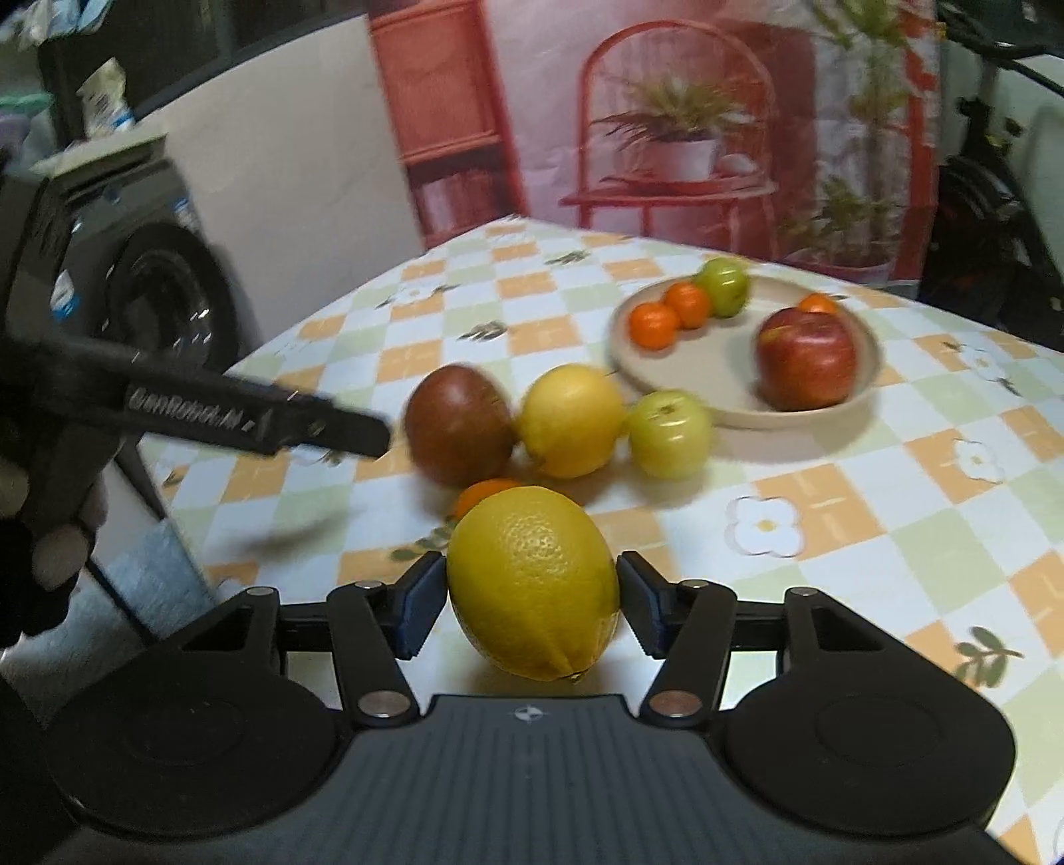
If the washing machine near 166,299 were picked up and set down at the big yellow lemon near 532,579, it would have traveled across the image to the right.
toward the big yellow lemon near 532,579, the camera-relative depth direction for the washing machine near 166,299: closer
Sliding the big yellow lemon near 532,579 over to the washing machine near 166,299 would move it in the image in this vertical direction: up.
